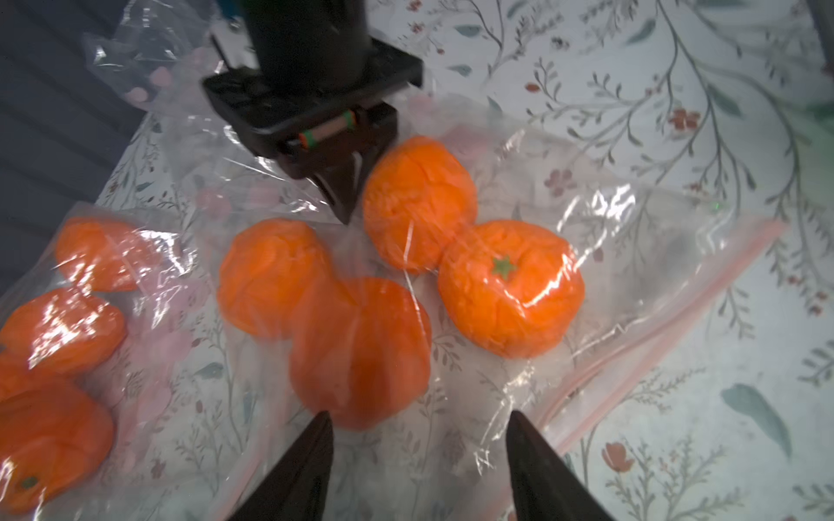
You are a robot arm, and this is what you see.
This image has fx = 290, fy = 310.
fingertip line-up move for the orange at (511,286): right by 4 centimeters, up by 2 centimeters
the orange at (511,286) distance from viewpoint: 13 centimeters
